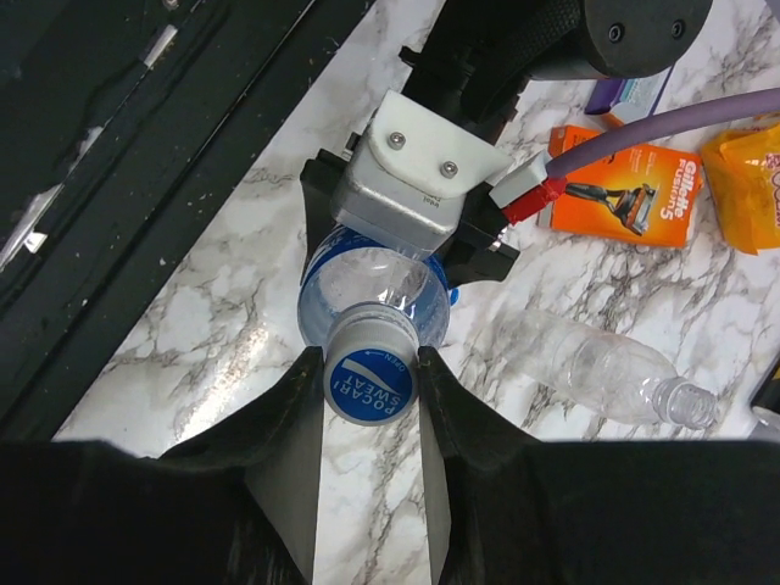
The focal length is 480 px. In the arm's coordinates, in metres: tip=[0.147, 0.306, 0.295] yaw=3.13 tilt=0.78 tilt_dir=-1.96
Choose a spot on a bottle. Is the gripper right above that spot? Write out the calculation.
Bottle: at (372, 304)
Where the gripper would land: (373, 358)
Gap right in the image ≈ 0.002 m
Gap up in the image ≈ 0.016 m
Image right, in the arm's axes = (cos(yaw), sin(yaw)) = (cos(3.13), sin(3.13)) = (-1.000, 0.012)
Image up, in the arm's axes = (-sin(yaw), cos(yaw)) = (-0.012, -1.000)
Move = gap right × image right + gap up × image up = 0.002 × (-1.000, 0.012) + 0.016 × (-0.012, -1.000) = (-0.002, -0.016) m
Goal = tip + move = (0.147, 0.306) + (-0.002, -0.016) = (0.145, 0.290) m
Distance to move = √((-0.002)² + (-0.016)²) = 0.016 m
Lined up (within 0.02 m)? 0.016 < 0.02, so yes
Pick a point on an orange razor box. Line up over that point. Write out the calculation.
Orange razor box: at (635, 195)
Where the gripper would land: (373, 358)
Gap right in the image ≈ 0.362 m
Gap up in the image ≈ 0.062 m
Image right, in the arm's axes = (cos(yaw), sin(yaw)) = (cos(3.13), sin(3.13)) = (-1.000, 0.012)
Image up, in the arm's axes = (-sin(yaw), cos(yaw)) = (-0.012, -1.000)
Move = gap right × image right + gap up × image up = 0.362 × (-1.000, 0.012) + 0.062 × (-0.012, -1.000) = (-0.363, -0.058) m
Goal = tip + move = (0.147, 0.306) + (-0.363, -0.058) = (-0.216, 0.248) m
Distance to move = √((-0.363)² + (-0.058)²) = 0.368 m
Lined up before moving (within 0.02 m)? 0.368 ≥ 0.02, so no
